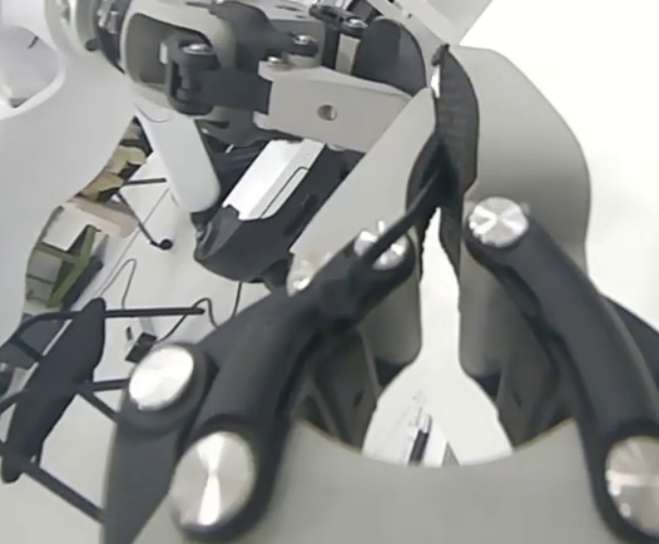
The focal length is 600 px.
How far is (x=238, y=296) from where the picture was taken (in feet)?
8.214

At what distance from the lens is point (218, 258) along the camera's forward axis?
1883 millimetres

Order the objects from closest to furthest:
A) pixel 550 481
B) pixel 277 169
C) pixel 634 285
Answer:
1. pixel 550 481
2. pixel 634 285
3. pixel 277 169

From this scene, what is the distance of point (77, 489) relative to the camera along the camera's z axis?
2.939 metres

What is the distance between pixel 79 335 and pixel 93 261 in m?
2.650

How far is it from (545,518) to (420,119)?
6.9cm

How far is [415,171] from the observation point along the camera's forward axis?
0.323ft

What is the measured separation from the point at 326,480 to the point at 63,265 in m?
5.020

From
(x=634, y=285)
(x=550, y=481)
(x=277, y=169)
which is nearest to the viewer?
(x=550, y=481)

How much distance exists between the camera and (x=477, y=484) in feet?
0.223

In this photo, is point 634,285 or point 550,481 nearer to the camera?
point 550,481

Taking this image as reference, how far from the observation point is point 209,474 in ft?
0.231

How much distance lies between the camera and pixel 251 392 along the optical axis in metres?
0.078

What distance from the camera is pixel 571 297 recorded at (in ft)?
0.251

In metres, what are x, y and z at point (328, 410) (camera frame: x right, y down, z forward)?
(0.001, 0.018, 0.089)

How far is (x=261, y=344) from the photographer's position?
0.084 metres

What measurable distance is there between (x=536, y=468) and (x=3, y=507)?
157.94 inches

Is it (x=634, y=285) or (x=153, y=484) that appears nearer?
(x=153, y=484)

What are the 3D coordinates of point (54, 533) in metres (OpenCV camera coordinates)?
(-1.016, 0.938, 2.910)

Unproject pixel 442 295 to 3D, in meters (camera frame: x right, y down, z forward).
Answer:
(0.088, 0.014, 0.433)

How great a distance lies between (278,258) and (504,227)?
6.079 feet

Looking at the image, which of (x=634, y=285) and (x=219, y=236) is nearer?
(x=634, y=285)

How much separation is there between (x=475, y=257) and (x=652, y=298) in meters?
0.263
